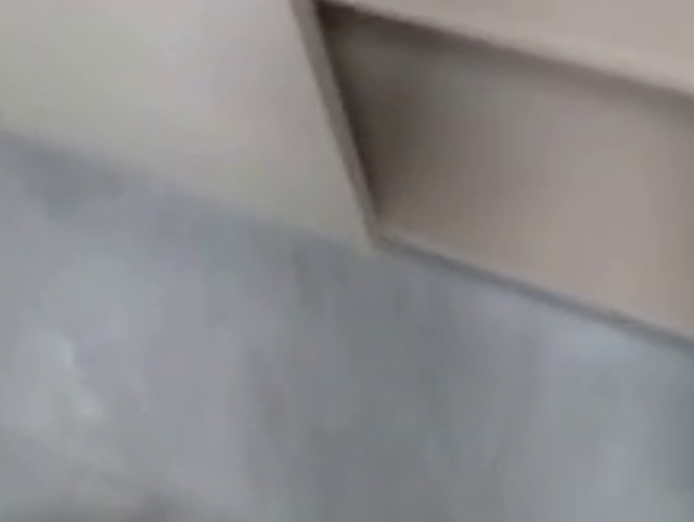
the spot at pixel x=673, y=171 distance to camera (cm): 74.4
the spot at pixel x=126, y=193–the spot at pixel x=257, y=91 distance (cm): 34.6
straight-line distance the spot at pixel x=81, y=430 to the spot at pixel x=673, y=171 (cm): 51.2
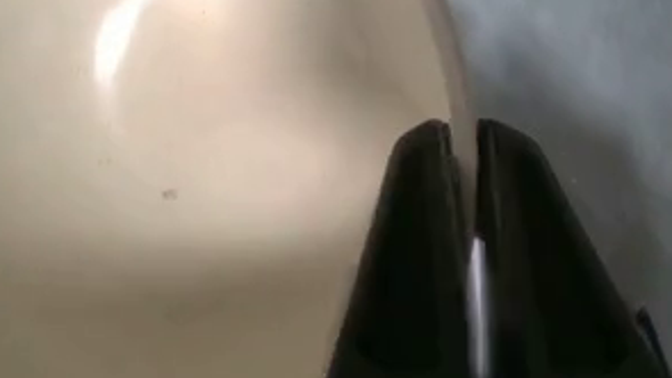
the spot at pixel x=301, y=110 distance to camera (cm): 18.5
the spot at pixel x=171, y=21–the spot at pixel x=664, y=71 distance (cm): 56.1
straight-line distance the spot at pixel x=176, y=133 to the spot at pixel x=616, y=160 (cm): 55.1
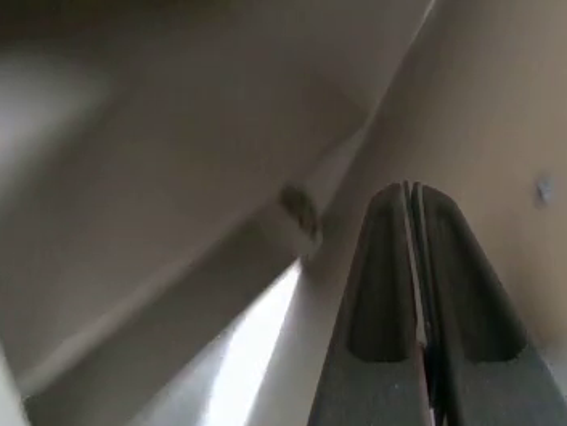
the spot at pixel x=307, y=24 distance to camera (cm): 50.5
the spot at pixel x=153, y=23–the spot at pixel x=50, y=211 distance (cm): 21.9
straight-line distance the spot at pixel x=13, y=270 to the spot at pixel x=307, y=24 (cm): 32.6
